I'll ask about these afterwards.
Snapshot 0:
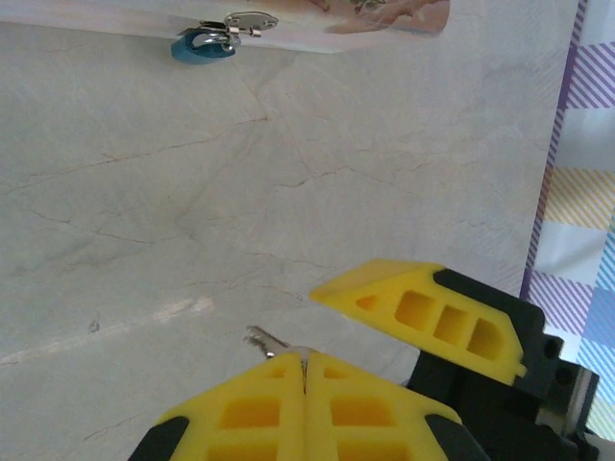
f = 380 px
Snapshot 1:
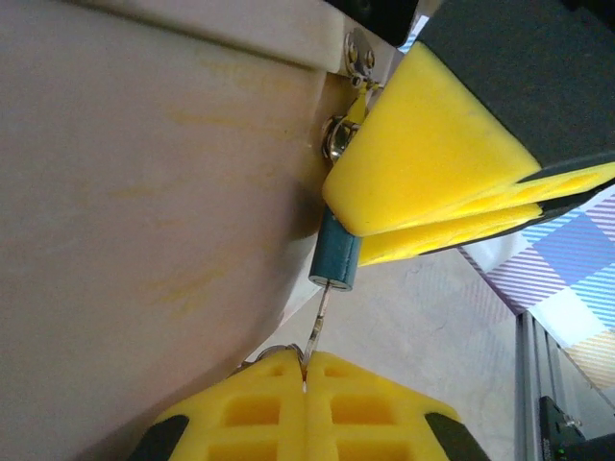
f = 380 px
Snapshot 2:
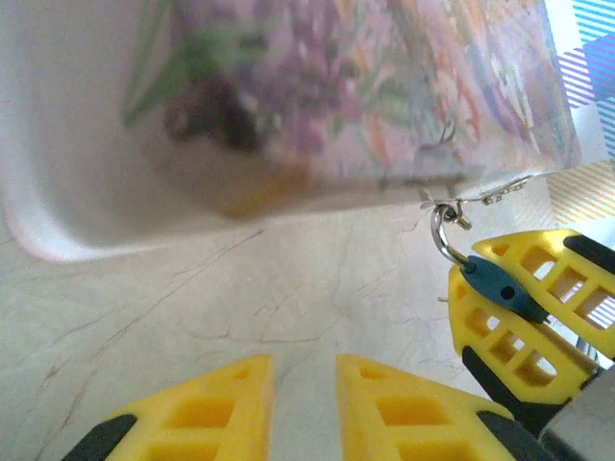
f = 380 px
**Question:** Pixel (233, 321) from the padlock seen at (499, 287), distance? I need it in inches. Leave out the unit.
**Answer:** 3.6

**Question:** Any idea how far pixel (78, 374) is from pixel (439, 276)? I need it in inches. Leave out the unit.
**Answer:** 8.3

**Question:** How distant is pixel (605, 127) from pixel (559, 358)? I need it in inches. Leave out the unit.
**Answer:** 24.4

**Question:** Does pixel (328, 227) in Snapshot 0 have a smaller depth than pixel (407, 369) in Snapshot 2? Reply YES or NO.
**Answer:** NO

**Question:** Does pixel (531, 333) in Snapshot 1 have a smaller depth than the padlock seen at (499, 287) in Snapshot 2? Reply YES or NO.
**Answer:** NO

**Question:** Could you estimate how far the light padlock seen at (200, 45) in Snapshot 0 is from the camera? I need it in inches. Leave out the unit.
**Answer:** 6.6

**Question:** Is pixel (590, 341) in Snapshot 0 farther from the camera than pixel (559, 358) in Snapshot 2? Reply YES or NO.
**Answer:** YES

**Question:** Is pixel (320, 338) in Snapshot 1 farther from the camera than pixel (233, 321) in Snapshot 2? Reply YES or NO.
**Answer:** YES

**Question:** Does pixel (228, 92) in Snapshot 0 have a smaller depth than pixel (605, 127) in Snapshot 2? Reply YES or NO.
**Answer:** YES

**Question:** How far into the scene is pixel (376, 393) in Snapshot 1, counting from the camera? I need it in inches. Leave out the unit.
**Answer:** 2.8

